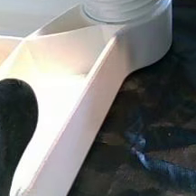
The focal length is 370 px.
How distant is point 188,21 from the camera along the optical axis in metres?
0.240

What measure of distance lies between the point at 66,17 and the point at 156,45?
0.055 metres

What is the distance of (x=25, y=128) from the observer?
0.095 meters

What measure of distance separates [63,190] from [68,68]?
0.076m

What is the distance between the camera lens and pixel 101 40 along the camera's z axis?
20.2 cm

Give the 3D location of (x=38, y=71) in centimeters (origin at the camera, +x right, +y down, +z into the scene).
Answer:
(-3.5, -1.6, 21.6)

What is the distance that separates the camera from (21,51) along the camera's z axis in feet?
0.661

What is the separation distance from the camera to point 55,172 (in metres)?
0.155

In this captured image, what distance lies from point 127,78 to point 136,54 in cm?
1.7

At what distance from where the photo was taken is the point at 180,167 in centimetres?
16.9

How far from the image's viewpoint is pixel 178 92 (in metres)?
0.202

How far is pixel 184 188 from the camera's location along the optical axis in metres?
0.162

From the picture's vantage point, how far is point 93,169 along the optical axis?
17.8 centimetres

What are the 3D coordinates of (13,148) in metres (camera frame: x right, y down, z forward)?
(-0.020, 0.012, 0.087)

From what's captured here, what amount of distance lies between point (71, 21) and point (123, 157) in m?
0.085

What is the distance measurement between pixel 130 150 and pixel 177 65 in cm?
6.5

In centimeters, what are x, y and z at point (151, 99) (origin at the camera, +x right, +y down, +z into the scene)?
(2.9, 0.1, 20.2)
